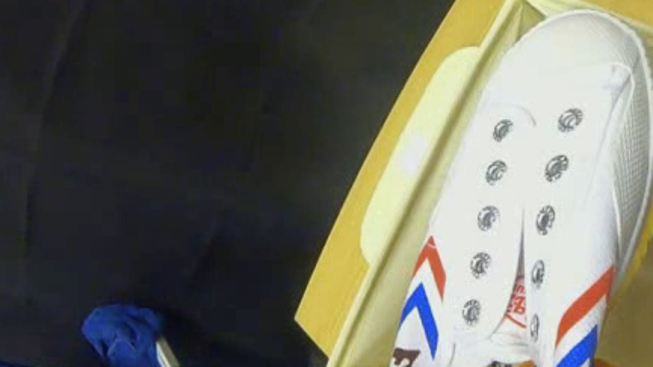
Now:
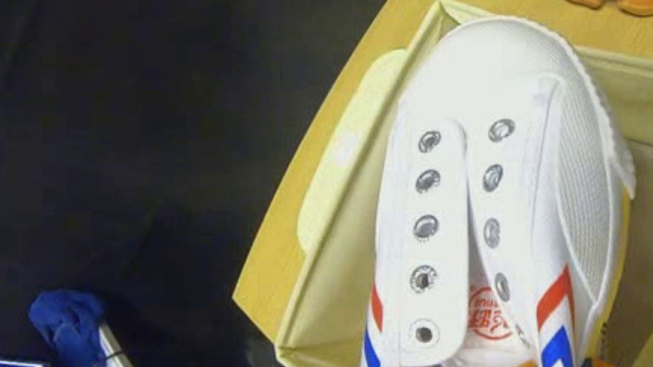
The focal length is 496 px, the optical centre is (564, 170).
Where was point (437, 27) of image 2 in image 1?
[516, 17]
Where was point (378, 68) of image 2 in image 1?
[447, 69]
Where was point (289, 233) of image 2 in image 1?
[353, 244]
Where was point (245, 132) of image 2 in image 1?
[310, 142]
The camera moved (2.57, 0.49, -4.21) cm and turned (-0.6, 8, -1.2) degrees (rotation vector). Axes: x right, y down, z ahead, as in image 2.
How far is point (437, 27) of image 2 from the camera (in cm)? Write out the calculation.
Match in image 1: (516, 17)
Lens distortion: too large to triangulate
Depth ≈ 28.6 cm
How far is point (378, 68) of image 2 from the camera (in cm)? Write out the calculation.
Match in image 1: (447, 69)
Lens distortion: too large to triangulate
Depth ≈ 49.7 cm
